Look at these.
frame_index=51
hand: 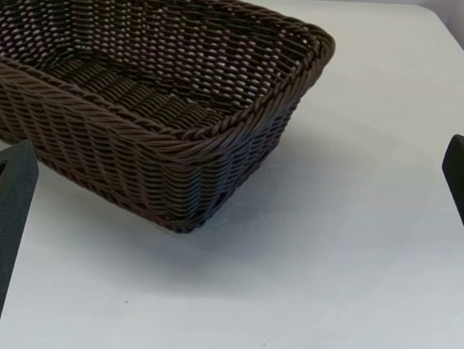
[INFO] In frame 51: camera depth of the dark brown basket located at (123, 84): 50.7 centimetres
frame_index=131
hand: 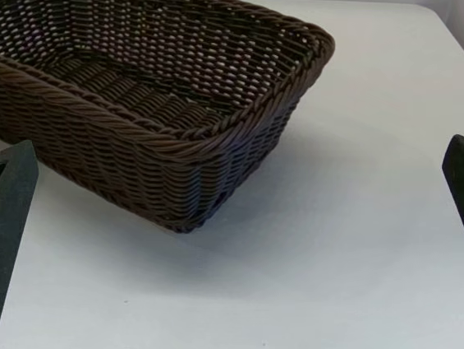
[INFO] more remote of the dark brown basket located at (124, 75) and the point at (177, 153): the dark brown basket located at (124, 75)
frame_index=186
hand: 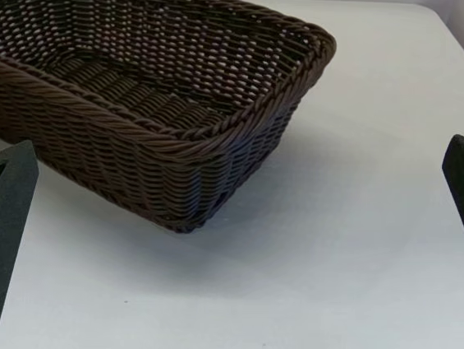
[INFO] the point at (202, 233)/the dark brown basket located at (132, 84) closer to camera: the point at (202, 233)
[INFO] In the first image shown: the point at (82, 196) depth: 40.4 centimetres
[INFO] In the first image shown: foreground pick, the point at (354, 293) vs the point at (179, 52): the point at (354, 293)
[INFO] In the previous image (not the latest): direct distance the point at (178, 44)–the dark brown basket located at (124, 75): 7.1 centimetres
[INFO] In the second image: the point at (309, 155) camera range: 46.8 centimetres
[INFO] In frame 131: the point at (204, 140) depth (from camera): 30.8 centimetres
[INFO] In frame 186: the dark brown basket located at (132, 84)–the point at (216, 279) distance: 23.8 centimetres
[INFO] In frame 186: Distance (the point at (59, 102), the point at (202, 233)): 13.6 centimetres
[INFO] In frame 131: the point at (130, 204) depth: 38.6 centimetres
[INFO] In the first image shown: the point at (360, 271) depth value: 36.5 centimetres
